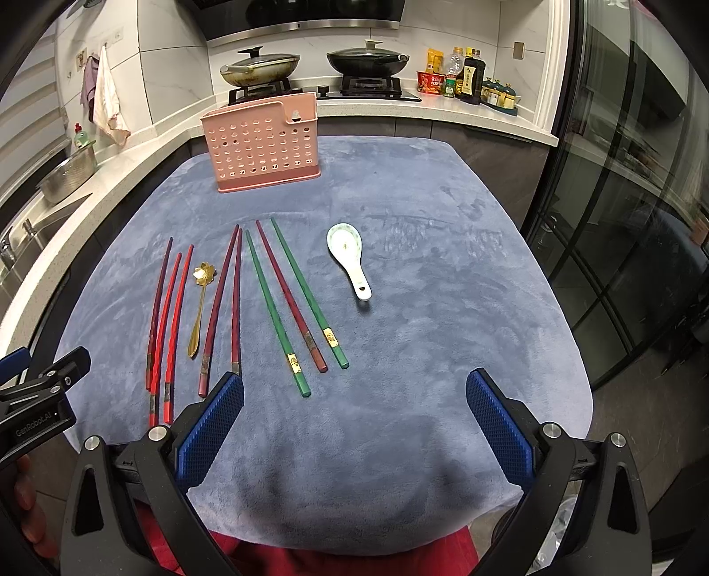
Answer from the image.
extra depth of point (270,149) over point (476,287) (cm): 9.6
extra depth of point (340,406) over point (219,436) (cm): 11.9
extra depth of point (571,213) over point (231,308) (cm): 55.8
point (526,124) observed depth (cm): 74.9
point (571,213) ↔ point (231,308) distance (cm): 120.3
